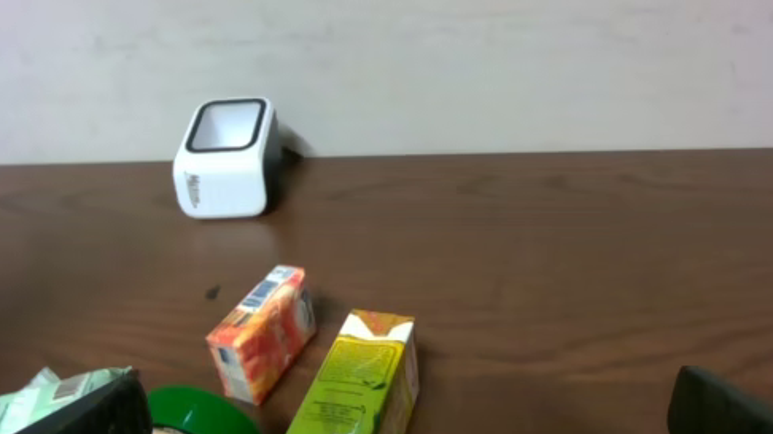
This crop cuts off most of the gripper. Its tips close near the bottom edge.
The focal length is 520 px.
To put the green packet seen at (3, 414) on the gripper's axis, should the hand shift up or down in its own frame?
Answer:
Down.
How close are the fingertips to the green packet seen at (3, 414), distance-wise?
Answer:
11.3 inches.
